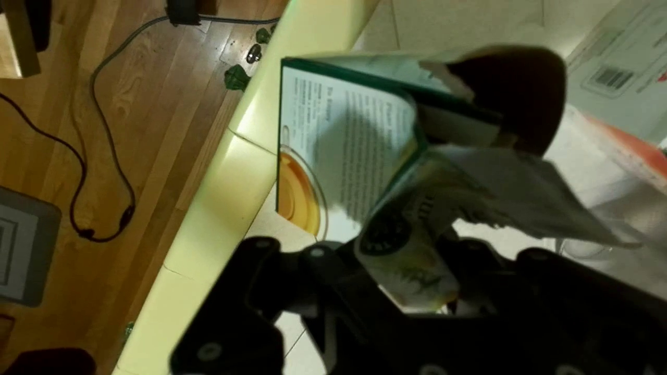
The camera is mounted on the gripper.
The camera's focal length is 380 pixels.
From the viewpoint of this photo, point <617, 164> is 341 mm away.
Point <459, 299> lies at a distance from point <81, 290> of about 1712 mm.
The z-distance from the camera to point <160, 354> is 414 mm.
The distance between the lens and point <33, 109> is 1143 mm.
